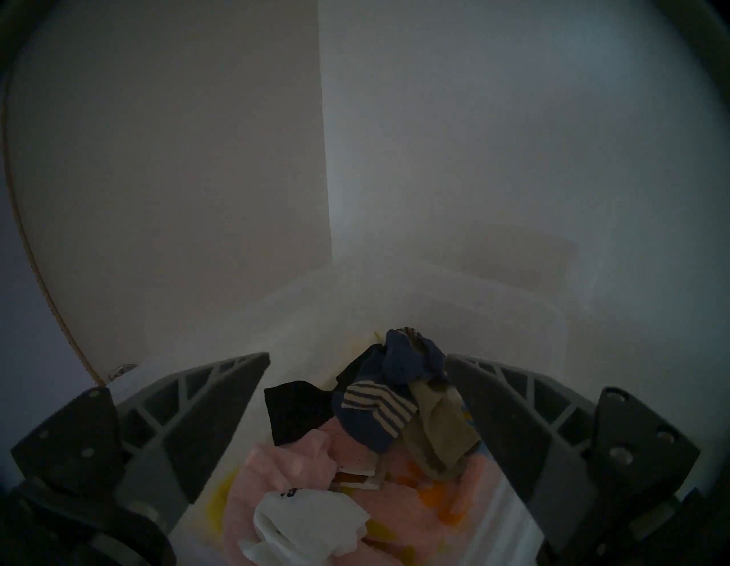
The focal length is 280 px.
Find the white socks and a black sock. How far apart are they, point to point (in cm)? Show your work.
White socks: pixel (308, 522), depth ~ 19.6 cm
Black sock: pixel (291, 406), depth ~ 33.2 cm
Offset across the image ~ 5.8 cm
Depth offset = 33.2 - 19.6 = 13.6 cm
Straight-line distance = sqrt(offset across the image**2 + depth offset**2) = sqrt(5.8**2 + 13.6**2) = 14.8 cm
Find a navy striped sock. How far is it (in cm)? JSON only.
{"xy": [375, 406], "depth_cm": 29.4}
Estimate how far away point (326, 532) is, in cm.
19.1
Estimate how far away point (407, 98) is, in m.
0.413
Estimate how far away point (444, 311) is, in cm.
38.9
